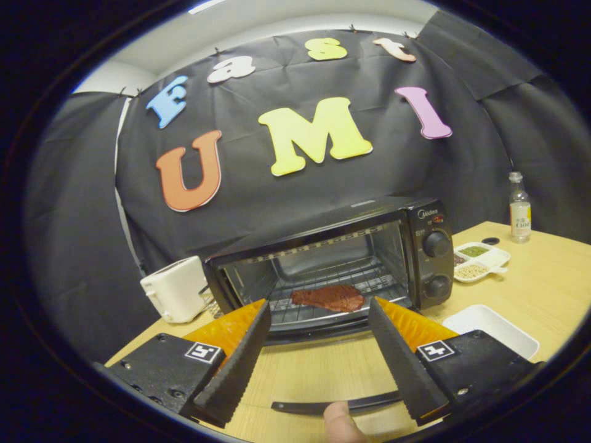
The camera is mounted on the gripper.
closer one? the surface at 448,226 / the surface at 207,154 Answer: surface at 448,226
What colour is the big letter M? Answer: The letter M is yellow.
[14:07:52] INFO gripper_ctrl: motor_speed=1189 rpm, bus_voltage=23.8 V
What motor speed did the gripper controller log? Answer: 1189 rpm
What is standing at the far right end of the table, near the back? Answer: It's a clear bottle with a label on it.
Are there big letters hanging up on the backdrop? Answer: Yes, large letters are attached to the dark backdrop.
From the camera, how far is the surface at 426,181? I need it in cm. Answer: 55.8
